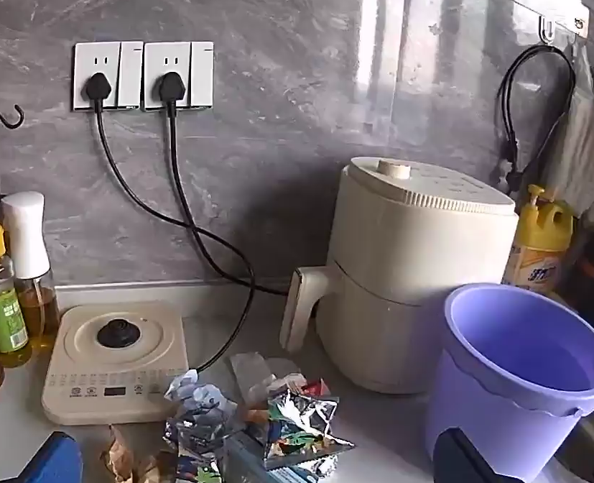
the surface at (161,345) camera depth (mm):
517
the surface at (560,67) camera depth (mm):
668
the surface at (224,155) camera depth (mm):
578
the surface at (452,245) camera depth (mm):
446
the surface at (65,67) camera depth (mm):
467
